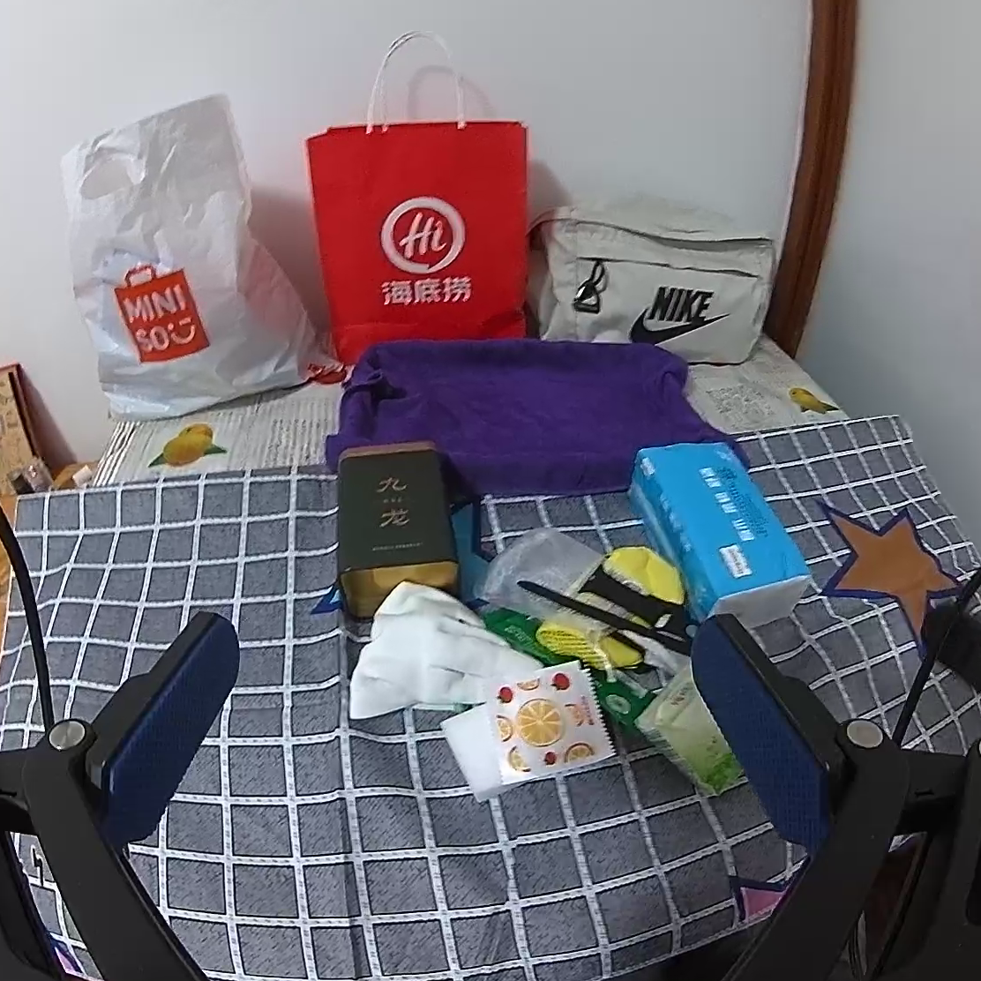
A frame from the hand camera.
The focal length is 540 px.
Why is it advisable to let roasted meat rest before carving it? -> Resting allows the juices to redistribute, so the meat remains moist when carved.
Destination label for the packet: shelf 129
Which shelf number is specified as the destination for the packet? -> Shelf 129
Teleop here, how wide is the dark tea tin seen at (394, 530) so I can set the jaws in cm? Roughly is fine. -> Just about 8 centimetres.
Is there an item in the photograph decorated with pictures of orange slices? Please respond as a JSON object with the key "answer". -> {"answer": "yes"}
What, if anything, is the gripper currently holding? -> Nothing
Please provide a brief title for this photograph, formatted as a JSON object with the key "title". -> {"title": "Assorted Household Items and Bags on a Covered Table"}
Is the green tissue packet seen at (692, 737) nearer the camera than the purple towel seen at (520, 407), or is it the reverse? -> The green tissue packet is closest.
